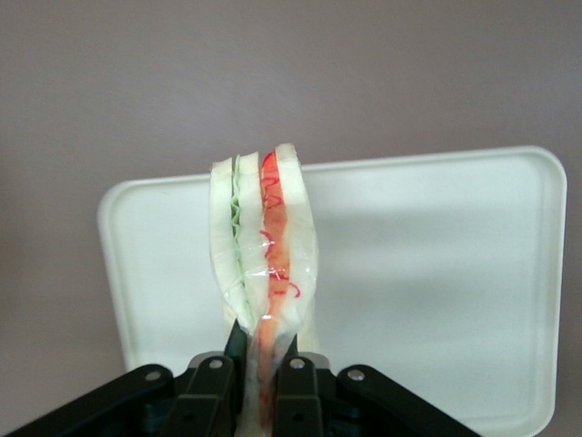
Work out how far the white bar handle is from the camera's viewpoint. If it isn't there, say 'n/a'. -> n/a
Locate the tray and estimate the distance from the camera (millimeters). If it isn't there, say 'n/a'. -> [427, 273], 302 mm
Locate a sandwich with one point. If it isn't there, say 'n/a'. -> [264, 250]
